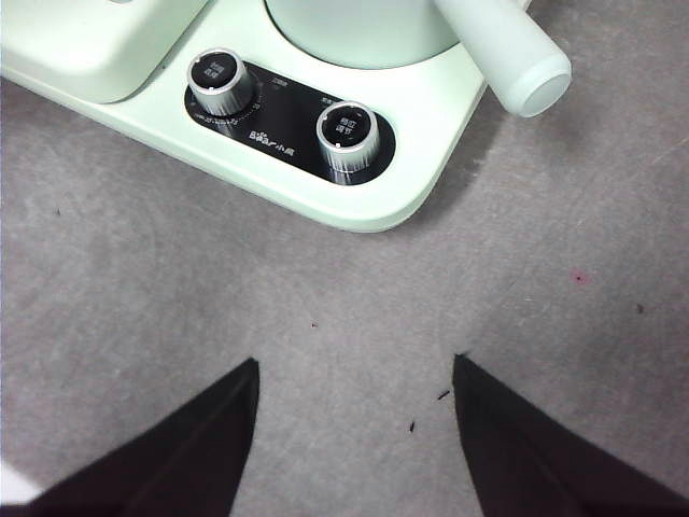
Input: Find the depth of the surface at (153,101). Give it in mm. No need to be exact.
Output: 300 mm
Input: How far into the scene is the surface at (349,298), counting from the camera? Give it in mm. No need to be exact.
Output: 304 mm
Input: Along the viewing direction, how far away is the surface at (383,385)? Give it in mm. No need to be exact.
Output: 284 mm
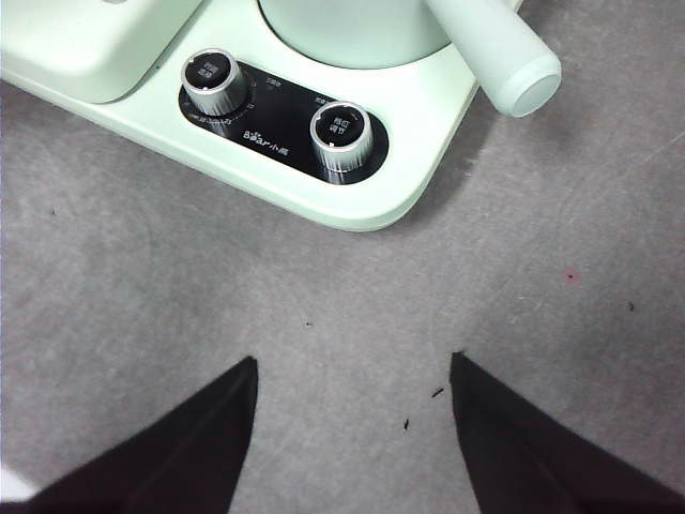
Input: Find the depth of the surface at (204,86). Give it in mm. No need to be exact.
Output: 275 mm
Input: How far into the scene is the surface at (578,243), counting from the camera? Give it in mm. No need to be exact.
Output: 302 mm
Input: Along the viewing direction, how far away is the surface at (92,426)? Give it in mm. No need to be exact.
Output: 289 mm
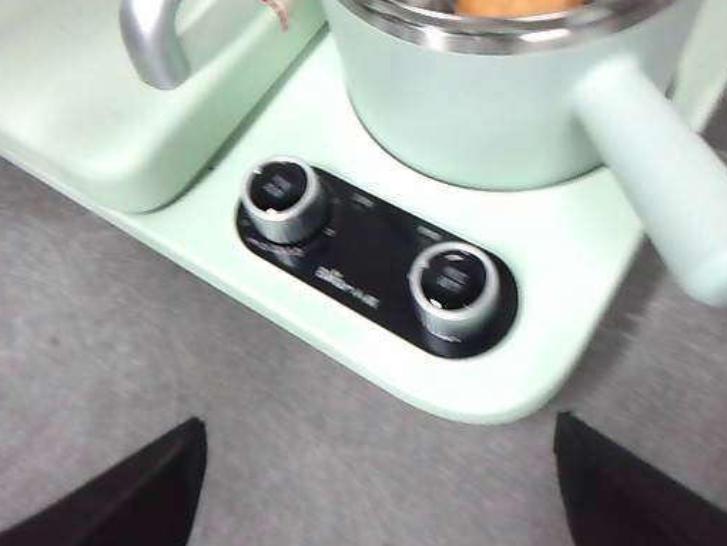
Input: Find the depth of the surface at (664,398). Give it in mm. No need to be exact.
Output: 284 mm
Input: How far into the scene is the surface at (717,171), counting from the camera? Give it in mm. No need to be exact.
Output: 195 mm
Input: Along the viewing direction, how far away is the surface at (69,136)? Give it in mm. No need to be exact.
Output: 290 mm
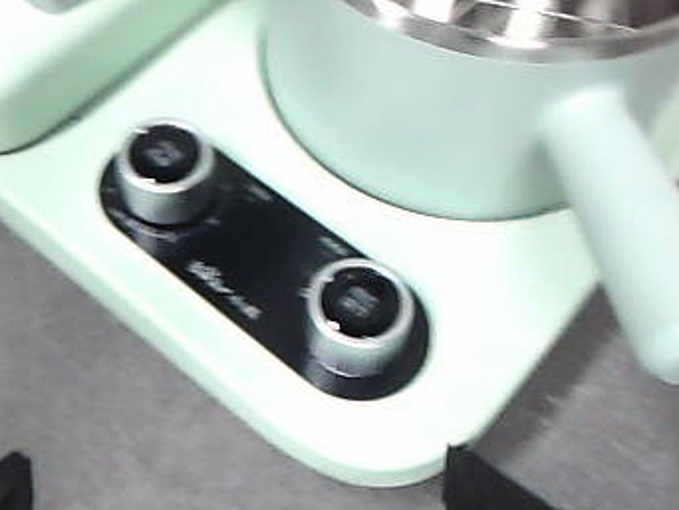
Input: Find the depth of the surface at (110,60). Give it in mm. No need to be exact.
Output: 335 mm
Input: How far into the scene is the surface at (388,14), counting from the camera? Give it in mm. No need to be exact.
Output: 265 mm
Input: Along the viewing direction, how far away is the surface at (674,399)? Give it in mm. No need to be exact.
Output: 364 mm
